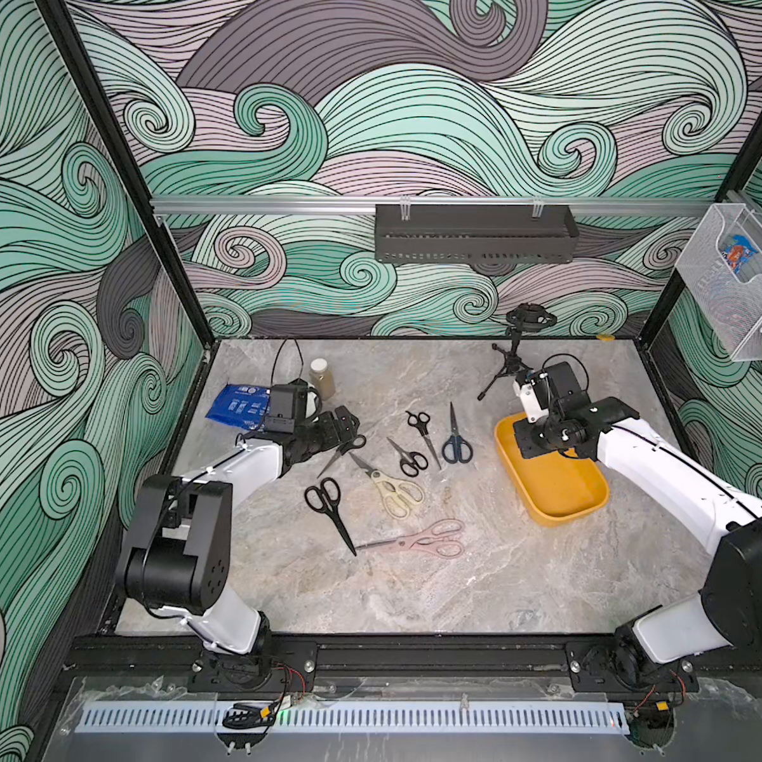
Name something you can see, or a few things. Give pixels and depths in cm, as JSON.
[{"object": "pink scissors", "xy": [435, 539], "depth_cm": 88.5}, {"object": "cream kitchen scissors", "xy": [396, 495], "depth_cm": 93.8}, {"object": "large black scissors", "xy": [325, 498], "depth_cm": 94.0}, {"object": "small spice bottle", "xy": [323, 379], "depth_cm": 104.8}, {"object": "black base rail", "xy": [149, 659], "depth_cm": 76.0}, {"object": "black mini tripod", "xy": [528, 316], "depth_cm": 88.6}]
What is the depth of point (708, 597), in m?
0.473
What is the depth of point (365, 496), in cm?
94.7
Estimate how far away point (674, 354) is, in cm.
116.3
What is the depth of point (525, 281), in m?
1.153
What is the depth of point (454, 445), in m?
1.019
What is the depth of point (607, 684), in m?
0.734
